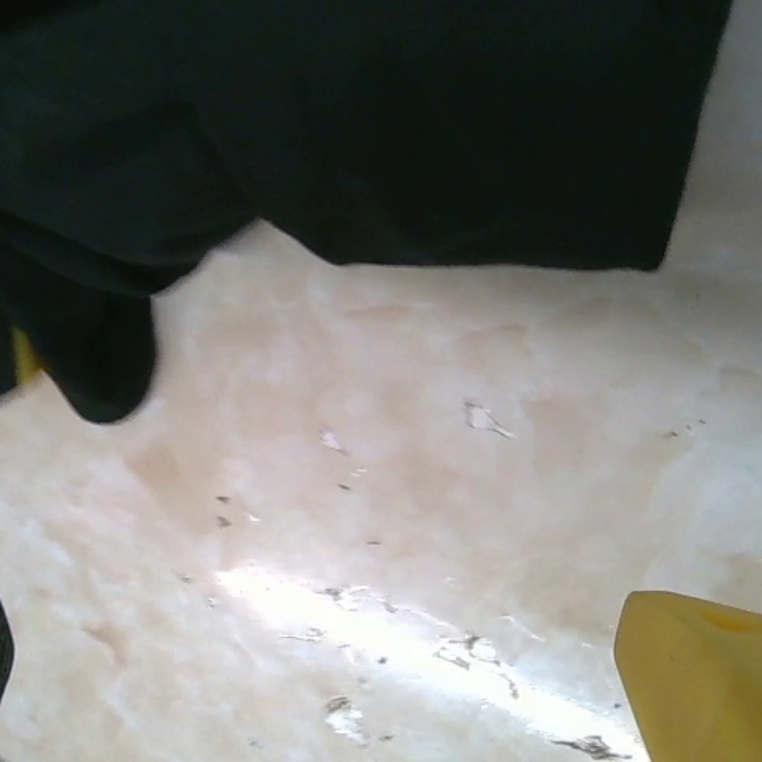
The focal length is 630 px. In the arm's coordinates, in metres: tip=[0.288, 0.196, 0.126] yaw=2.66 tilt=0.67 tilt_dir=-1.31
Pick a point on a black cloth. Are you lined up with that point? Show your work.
Black cloth: pixel (84, 143)
Where the gripper would land if lowered vertically: (482, 510)
Gap right in the image ≈ -0.068 m
Gap up in the image ≈ 0.094 m
Image right, in the arm's axes = (cos(yaw), sin(yaw)) = (cos(2.66), sin(2.66)) = (-0.886, 0.463)
Image up, in the arm's axes = (-sin(yaw), cos(yaw)) = (-0.463, -0.886)
Move = gap right × image right + gap up × image up = -0.068 × (-0.886, 0.463) + 0.094 × (-0.463, -0.886) = (0.017, -0.115) m
Goal = tip + move = (0.288, 0.196) + (0.017, -0.115) = (0.305, 0.081) m
Length of the move = √(0.017² + (-0.115)²) = 0.116 m
Lined up (within 0.02 m)? 0.116 ≥ 0.02, so no
